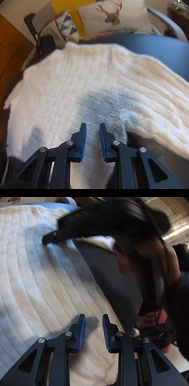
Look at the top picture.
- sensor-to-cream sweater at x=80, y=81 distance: 0.156 m
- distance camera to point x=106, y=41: 0.226 m
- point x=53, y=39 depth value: 0.620 m
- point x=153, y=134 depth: 0.084 m
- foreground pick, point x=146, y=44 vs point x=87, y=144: Point x=87, y=144
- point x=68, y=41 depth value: 0.652 m
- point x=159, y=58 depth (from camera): 0.149 m
